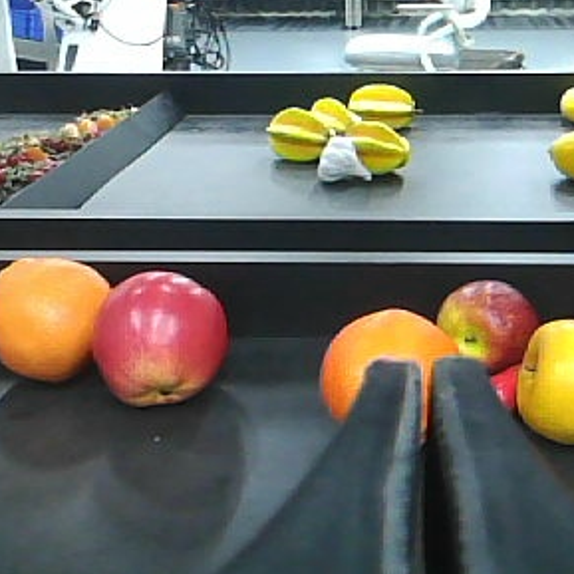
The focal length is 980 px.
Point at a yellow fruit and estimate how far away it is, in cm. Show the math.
Position in the image: (296, 132)
Opposite edges: (283, 158), (309, 111)
Size in pixels = sqrt((309 - 283)^2 + (158 - 111)^2) = 54 px
Physical size ≈ 7.5 cm
Distance = focal length * physical size / size in pixels = 980 * 7.5 / 54 = 136.1 cm
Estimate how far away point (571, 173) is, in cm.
125.3
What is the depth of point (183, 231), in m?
0.929
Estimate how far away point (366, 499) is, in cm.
8.4
